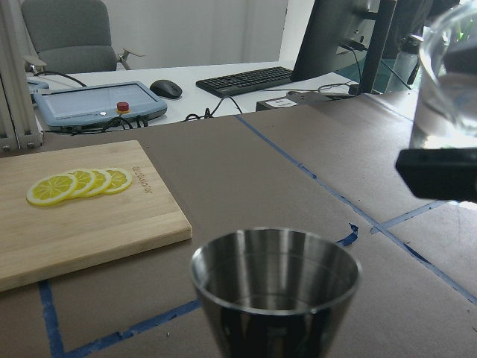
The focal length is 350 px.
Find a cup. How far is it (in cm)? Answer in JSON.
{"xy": [276, 289], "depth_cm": 17.1}
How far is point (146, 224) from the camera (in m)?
0.401
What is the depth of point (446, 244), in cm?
45.2
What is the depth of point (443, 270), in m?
0.412
